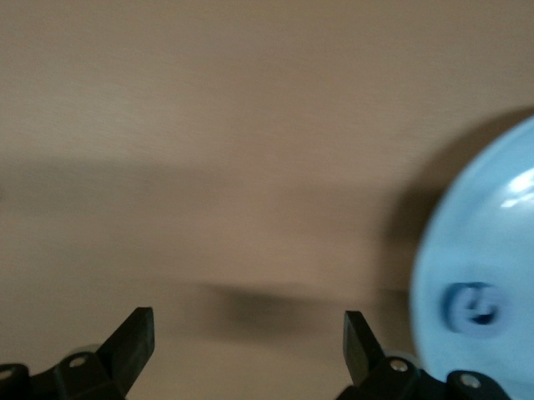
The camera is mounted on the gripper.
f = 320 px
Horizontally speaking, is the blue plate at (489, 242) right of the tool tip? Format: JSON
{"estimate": true}
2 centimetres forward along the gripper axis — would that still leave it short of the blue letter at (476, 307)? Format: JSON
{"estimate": false}
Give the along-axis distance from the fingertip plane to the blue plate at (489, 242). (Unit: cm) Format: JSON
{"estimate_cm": 1.6}
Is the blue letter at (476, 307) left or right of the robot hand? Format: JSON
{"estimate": "right"}
